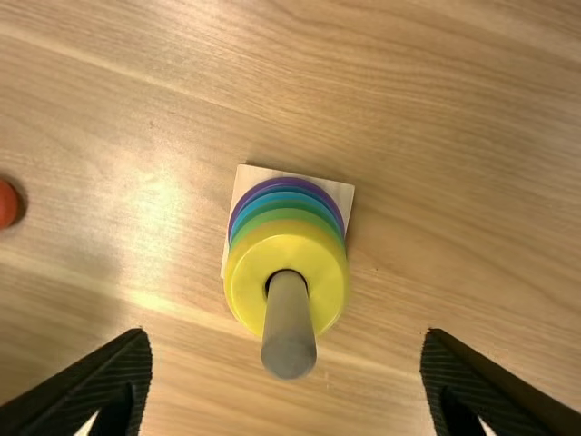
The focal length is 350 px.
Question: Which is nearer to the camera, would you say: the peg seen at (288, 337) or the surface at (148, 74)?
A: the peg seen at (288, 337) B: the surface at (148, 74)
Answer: A

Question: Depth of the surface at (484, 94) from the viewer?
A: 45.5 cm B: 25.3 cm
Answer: B

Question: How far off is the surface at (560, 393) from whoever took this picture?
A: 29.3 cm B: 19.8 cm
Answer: A

